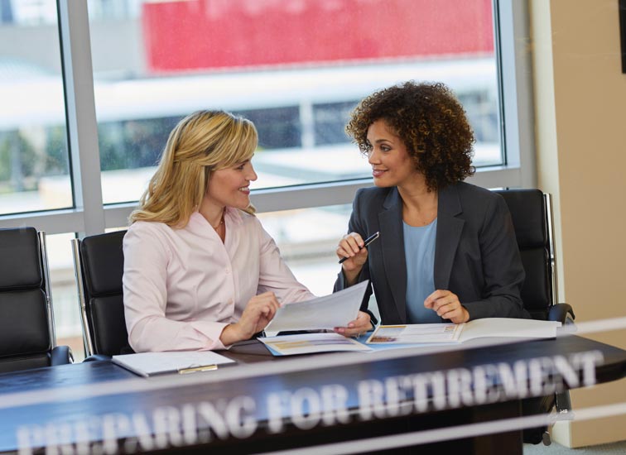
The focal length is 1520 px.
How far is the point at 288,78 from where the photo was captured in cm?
591

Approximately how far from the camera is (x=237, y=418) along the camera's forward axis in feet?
9.17

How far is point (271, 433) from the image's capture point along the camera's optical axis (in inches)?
109

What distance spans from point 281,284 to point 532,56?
6.84ft

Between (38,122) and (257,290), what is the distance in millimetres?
1208

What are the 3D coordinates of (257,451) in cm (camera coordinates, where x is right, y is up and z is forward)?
(-12, -48, 323)

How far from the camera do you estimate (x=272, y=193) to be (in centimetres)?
583

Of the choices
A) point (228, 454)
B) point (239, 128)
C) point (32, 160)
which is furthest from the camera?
point (32, 160)

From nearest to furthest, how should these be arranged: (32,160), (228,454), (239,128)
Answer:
1. (228,454)
2. (239,128)
3. (32,160)

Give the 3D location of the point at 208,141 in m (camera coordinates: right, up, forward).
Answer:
(-0.30, 0.25, 4.42)

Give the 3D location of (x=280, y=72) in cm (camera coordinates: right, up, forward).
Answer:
(-13, 60, 588)

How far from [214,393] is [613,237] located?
139 inches

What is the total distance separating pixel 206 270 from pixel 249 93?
5.33 feet

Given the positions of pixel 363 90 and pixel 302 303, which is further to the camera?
pixel 363 90

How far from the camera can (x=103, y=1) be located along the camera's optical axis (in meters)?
5.43

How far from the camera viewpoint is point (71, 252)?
549 centimetres

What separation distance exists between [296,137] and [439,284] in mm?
1664

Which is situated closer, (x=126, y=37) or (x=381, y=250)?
(x=381, y=250)

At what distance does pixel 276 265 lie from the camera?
15.5 ft

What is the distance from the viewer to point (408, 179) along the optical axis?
4.69 meters

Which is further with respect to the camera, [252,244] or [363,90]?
[363,90]

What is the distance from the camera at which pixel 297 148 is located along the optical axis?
5.99 m

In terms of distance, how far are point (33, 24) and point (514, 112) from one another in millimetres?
2132
